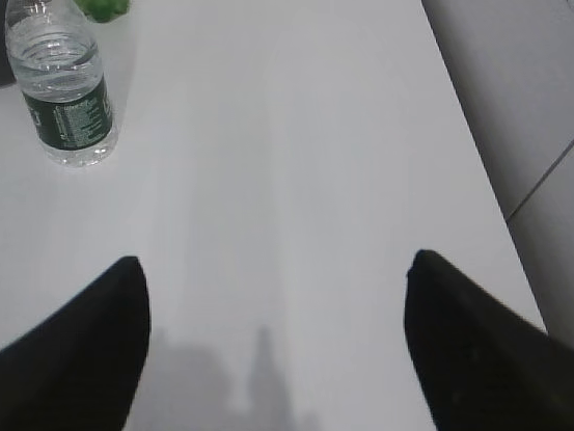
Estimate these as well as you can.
Where along the depth axis is the spot at (153, 25), counting from the camera, in mm?

506mm

Can you tell if the spot at (399, 4) is more than 200mm away from the camera? Answer yes or no.

Yes

Depth reading at the spot at (87, 423), in mm?

87mm

Would you say the spot at (448, 53) or the spot at (198, 310) is farther from the camera?

The spot at (448, 53)

How far apart are the spot at (399, 4) and the spot at (153, 25) in real space, point to point, in mm?

278mm

Is it the case that the spot at (402, 276) lies farther from the camera than the spot at (545, 348)? Answer yes or no.

Yes

